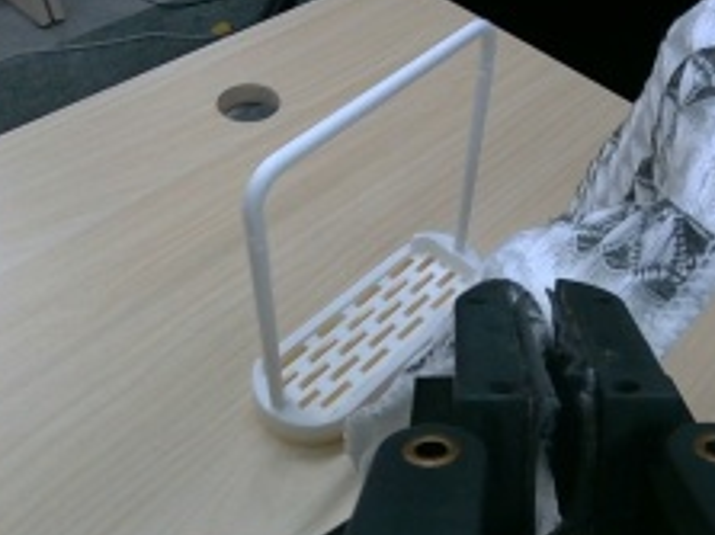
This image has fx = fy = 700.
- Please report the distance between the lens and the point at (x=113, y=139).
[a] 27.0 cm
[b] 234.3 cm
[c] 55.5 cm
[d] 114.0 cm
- [c]
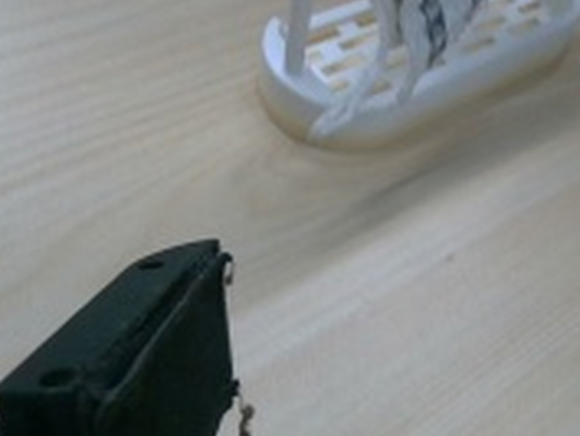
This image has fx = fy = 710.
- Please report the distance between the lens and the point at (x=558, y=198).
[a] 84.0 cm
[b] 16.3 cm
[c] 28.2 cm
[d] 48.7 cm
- [c]
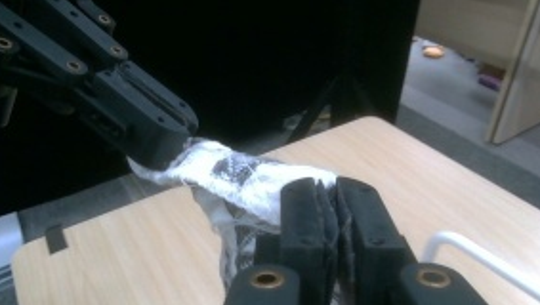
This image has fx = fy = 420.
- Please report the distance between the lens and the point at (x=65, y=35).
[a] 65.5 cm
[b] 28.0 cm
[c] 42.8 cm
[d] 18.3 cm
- [d]
